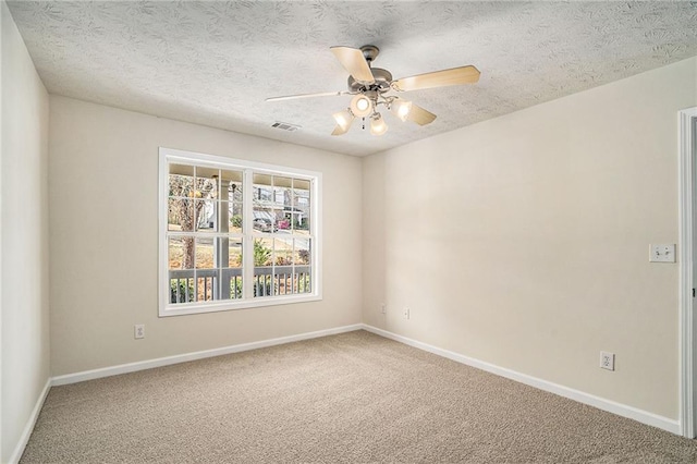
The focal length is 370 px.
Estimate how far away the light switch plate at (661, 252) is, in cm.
252.7
